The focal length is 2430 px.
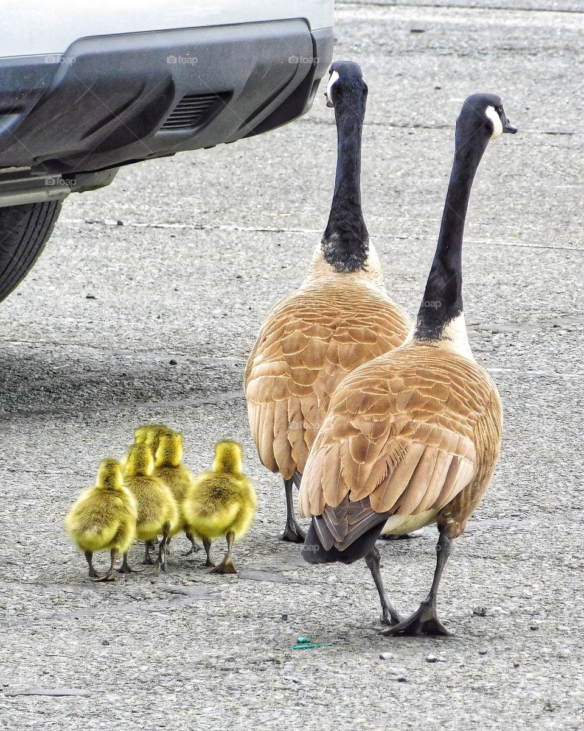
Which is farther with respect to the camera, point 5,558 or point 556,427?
point 556,427

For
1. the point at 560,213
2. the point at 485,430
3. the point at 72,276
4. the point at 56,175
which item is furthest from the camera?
the point at 560,213

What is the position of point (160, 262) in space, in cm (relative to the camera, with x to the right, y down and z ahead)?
(-83, -65, 1530)

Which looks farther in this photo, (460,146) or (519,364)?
(519,364)

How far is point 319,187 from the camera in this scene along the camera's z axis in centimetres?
1894

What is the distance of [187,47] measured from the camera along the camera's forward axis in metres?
9.48

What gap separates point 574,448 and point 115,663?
3.86 meters

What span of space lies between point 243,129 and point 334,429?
402cm

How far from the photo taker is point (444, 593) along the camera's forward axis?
7527 mm

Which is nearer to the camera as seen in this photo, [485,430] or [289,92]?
[485,430]

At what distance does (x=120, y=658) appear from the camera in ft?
21.5

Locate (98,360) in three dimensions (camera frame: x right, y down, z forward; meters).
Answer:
(-0.95, -0.03, 11.94)

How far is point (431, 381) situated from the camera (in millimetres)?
7055

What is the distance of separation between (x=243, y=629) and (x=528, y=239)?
9777 millimetres

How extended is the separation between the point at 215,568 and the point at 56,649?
1250 millimetres

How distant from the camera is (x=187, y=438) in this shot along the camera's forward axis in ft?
33.3

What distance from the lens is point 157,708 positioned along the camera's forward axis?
19.7ft

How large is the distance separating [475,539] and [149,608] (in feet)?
5.07

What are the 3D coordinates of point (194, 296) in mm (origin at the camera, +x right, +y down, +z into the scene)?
(-565, -396, 14055)

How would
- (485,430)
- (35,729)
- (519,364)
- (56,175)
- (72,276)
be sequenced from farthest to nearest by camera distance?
(72,276) → (519,364) → (56,175) → (485,430) → (35,729)

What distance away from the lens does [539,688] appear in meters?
6.22

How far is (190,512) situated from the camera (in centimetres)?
776

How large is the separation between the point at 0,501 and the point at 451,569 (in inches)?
71.3
